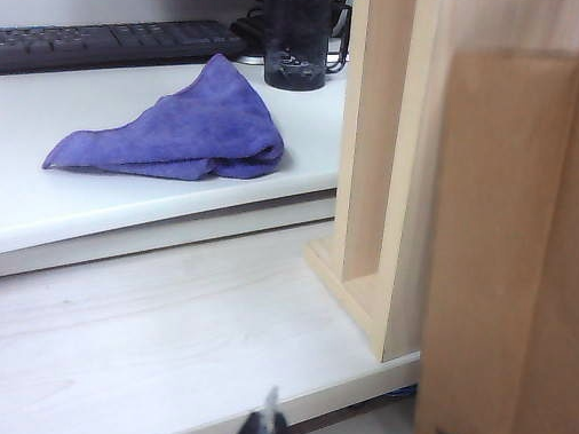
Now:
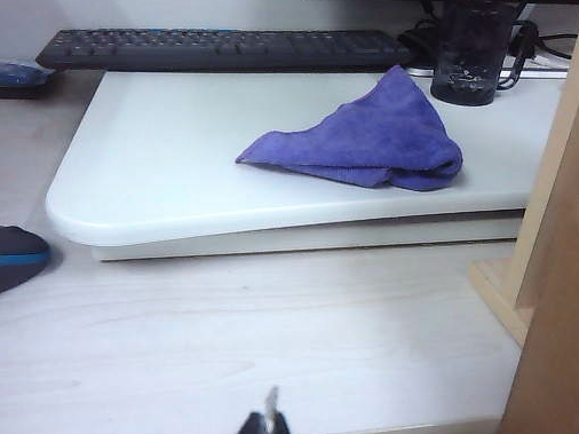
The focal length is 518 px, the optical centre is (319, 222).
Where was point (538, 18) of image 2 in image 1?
hidden
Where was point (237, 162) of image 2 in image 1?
[44, 167]
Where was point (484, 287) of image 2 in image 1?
[317, 265]
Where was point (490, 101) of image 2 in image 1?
[321, 85]
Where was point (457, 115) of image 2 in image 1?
[288, 100]
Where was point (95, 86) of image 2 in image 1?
out of view
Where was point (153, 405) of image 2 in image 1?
out of view
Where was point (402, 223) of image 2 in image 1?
[234, 213]
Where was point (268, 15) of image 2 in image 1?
[88, 8]
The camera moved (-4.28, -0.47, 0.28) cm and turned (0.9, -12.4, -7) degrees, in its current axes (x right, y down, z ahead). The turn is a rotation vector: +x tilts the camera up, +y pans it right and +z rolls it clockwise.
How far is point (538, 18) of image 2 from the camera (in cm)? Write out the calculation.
Match in image 1: hidden, so can't triangulate
Depth by eye: about 82.4 cm
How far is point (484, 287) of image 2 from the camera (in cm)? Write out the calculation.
Match in image 1: (317, 265)
Lens distortion: small
With the camera's turn undone = (317, 265) rotated by (-0.9, 12.4, 7) degrees = (425, 281)
Disparity in x = 425 - 484 = -59 px
Pixels from centre = 425 - 319 = 106 px
Depth = (focal length * move right - pixels from centre * move ahead) / disparity = (518 * (-4.28) - 106 * 0.28) / (-59) = (-2217.04 - 29.68) / (-59) = -2246.72 / (-59) = 38.1 cm
